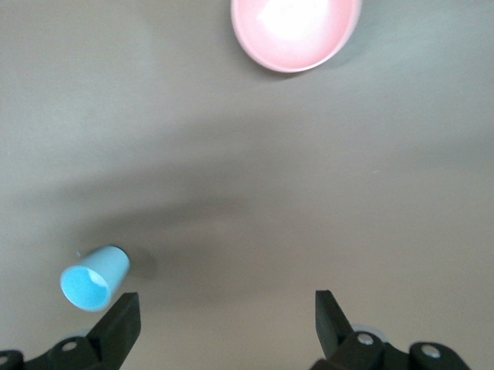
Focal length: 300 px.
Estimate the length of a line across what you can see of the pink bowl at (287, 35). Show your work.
Real span ≈ 12.5 cm
Opposite edges: (236, 36), (350, 36)
Span in pixels = 350 - 236 = 114 px
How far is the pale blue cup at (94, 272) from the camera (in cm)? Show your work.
Real span ≈ 7.7 cm
Opposite edges: (85, 257), (110, 299)
Span in pixels = √((110 - 85)² + (299 - 257)²) = 49 px
Depth = focal length · real span / span in pixels = 300 · 7.7 / 49 = 47.1 cm
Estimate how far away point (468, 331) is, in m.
0.477
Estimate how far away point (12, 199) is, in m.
0.506
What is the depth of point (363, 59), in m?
0.376
